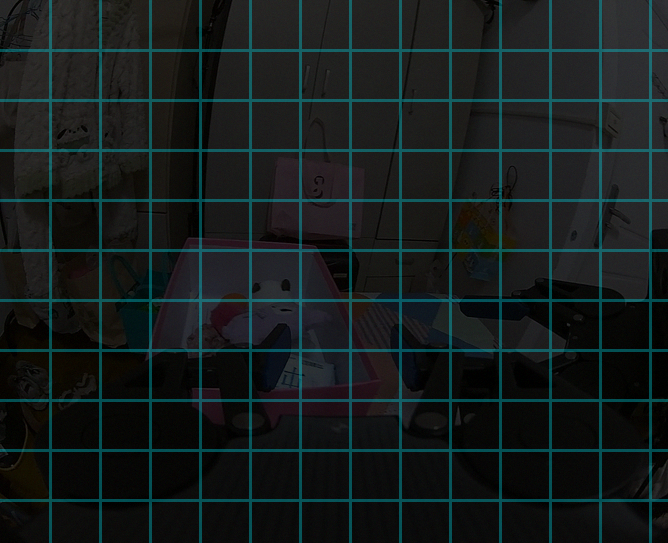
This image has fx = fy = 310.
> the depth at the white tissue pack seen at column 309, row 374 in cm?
From the viewpoint of this photo, the white tissue pack seen at column 309, row 374 is 33 cm away.
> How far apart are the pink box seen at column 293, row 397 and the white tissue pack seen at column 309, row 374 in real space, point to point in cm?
distance from the pink box seen at column 293, row 397 to the white tissue pack seen at column 309, row 374 is roughly 10 cm
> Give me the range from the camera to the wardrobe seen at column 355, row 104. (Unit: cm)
Looking through the camera, the wardrobe seen at column 355, row 104 is about 103 cm away.
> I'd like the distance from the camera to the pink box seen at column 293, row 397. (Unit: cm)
The depth of the pink box seen at column 293, row 397 is 23 cm.
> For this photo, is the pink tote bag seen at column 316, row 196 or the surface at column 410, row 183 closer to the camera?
Of the surface at column 410, row 183 and the pink tote bag seen at column 316, row 196, the one nearer the lens is the pink tote bag seen at column 316, row 196.
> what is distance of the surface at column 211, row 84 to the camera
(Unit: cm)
The surface at column 211, row 84 appears at a camera distance of 88 cm.
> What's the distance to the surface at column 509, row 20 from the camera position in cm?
The camera depth at the surface at column 509, row 20 is 87 cm.
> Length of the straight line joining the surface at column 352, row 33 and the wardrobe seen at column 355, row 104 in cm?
The segment joining the surface at column 352, row 33 and the wardrobe seen at column 355, row 104 has a length of 28 cm.
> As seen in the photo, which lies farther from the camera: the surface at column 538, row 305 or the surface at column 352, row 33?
Between the surface at column 352, row 33 and the surface at column 538, row 305, the one that lies farther from the camera is the surface at column 352, row 33.
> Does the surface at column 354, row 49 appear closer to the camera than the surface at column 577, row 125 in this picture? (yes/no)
No.
